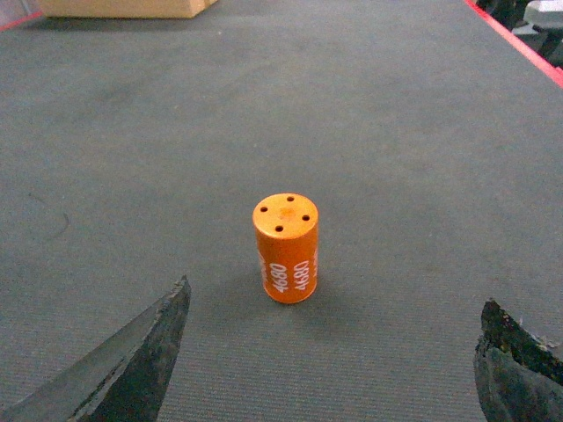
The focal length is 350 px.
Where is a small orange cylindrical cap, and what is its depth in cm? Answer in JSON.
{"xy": [284, 217], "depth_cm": 23.8}
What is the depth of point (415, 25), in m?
0.86
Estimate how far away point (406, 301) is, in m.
0.28
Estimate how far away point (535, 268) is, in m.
0.30
